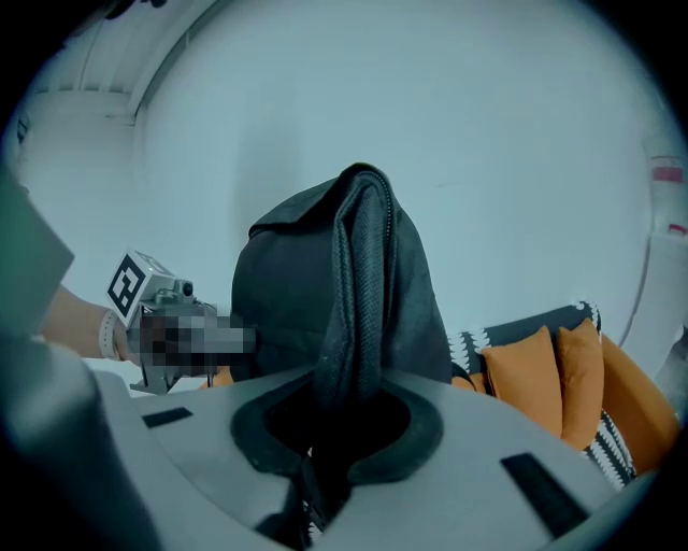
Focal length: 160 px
[INFO] closest between the spot at pixel x=204, y=284 and the spot at pixel x=476, y=347: The spot at pixel x=476, y=347
[INFO] distance from camera to the spot at pixel x=374, y=137: 0.292 m
[INFO] nearest to cam (the spot at pixel x=485, y=334|the spot at pixel x=229, y=248): The spot at pixel x=485, y=334
[INFO] depth to the spot at pixel x=251, y=183: 0.416 m
[INFO] estimated 3D distance, the spot at pixel x=485, y=334 to the spot at pixel x=476, y=347: 0.046 m
[INFO] depth to the spot at pixel x=263, y=164: 0.384 m
